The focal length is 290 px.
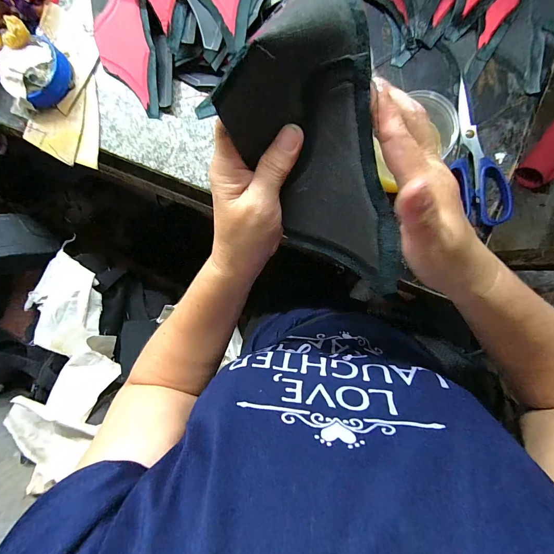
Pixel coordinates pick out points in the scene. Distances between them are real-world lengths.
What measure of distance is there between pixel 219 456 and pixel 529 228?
1.372m

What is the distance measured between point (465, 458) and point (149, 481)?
19.9 cm

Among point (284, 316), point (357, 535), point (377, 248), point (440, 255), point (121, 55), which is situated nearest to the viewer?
point (357, 535)

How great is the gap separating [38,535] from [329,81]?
295 mm

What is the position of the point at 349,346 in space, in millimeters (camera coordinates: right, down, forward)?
(83, 78, 328)

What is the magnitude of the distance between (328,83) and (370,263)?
0.123m

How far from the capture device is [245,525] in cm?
15.1

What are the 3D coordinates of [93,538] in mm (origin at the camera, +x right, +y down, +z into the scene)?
(-94, 135, 152)

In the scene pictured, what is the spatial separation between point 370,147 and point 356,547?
21.8cm

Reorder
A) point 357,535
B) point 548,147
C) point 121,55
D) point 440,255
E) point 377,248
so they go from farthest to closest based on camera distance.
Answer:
point 548,147, point 121,55, point 377,248, point 440,255, point 357,535

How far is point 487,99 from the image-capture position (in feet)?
1.139

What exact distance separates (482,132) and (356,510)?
411 millimetres

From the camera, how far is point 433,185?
175mm

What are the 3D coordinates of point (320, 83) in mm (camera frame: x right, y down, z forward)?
(26, -114, 168)

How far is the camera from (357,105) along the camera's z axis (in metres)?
0.176

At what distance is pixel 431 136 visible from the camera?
18.4 centimetres

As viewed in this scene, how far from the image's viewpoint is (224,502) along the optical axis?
0.160 meters

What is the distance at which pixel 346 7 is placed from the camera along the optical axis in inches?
5.88

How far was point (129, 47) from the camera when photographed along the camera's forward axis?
12.90 inches

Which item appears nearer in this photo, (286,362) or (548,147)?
(286,362)

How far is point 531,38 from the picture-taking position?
0.346 m

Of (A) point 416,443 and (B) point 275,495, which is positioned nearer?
(B) point 275,495

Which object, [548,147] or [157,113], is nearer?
[157,113]
